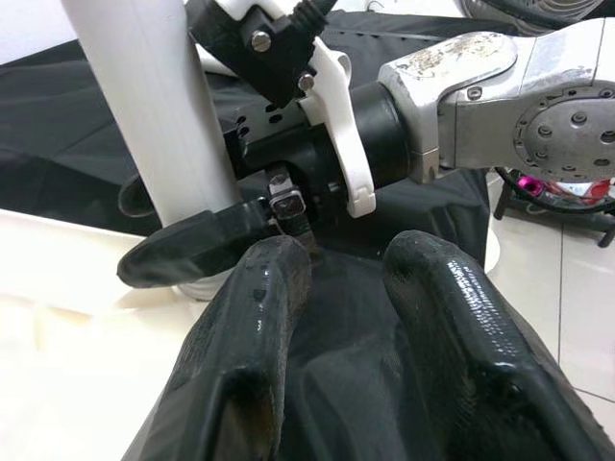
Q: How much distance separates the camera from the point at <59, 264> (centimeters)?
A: 21.8 cm.
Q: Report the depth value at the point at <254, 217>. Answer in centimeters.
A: 15.5 cm.
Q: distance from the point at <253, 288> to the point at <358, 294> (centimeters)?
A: 16.1 cm.
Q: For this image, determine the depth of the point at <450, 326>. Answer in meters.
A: 0.063 m.
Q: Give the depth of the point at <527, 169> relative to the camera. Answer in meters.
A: 0.176 m.
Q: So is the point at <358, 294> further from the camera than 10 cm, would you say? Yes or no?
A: Yes.
